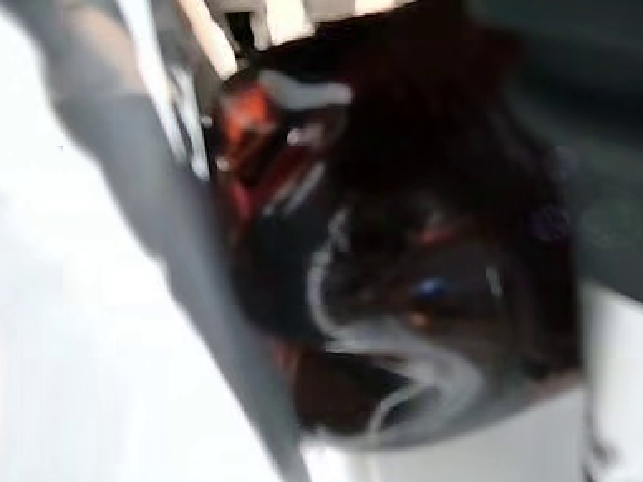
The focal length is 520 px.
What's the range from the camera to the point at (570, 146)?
63 millimeters.
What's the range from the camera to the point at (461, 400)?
113 millimeters.
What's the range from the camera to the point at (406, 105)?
106 millimeters.
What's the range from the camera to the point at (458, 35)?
102 millimeters.
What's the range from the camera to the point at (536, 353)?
109 millimeters.
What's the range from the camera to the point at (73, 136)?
84 millimeters.
